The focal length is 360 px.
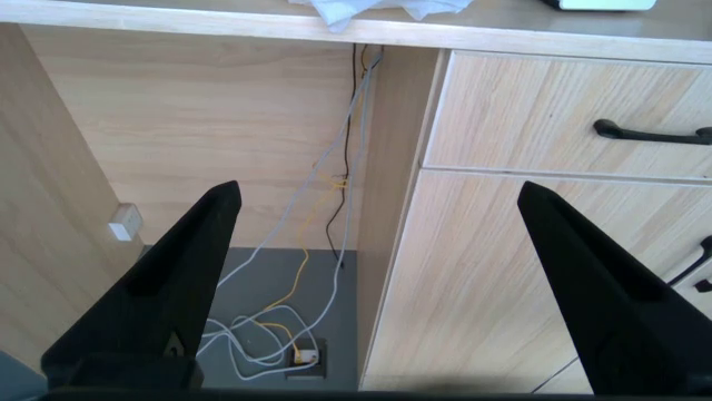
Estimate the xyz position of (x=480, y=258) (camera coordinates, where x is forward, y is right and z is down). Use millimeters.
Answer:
(501, 164, 64)

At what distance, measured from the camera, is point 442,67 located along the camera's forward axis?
0.31 meters

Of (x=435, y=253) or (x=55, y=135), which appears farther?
(x=55, y=135)

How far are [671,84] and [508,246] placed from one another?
236mm

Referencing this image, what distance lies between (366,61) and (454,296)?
500 mm

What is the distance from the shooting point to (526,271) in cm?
52.2

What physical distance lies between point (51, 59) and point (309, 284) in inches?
33.23

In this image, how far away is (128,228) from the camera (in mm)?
1087

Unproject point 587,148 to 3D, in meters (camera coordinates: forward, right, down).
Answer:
(0.365, 0.224, -0.061)

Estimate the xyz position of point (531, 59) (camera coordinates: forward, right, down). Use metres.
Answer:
(0.299, 0.139, -0.121)

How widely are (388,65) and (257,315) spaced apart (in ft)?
2.69

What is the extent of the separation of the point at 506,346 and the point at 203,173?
0.86 metres

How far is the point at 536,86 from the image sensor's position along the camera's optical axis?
12.43 inches

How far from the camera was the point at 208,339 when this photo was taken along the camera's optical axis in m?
1.07

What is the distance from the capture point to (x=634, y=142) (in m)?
0.36

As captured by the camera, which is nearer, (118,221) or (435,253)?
(435,253)

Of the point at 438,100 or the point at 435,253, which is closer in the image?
the point at 438,100

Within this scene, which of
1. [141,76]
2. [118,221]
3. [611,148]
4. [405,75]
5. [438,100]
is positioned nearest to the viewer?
[438,100]

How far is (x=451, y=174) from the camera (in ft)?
1.28

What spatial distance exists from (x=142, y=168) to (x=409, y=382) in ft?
2.91

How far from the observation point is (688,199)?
418 millimetres

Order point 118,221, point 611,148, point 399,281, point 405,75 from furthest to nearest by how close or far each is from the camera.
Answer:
point 118,221
point 399,281
point 405,75
point 611,148

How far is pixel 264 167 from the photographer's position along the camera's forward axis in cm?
102.3
